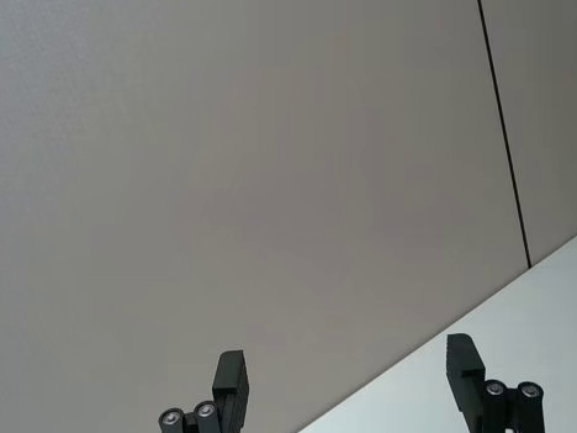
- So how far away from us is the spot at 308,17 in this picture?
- 0.350 m
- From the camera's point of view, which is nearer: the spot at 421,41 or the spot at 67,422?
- the spot at 67,422
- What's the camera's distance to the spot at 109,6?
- 0.297 m
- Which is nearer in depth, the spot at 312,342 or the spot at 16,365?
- the spot at 16,365
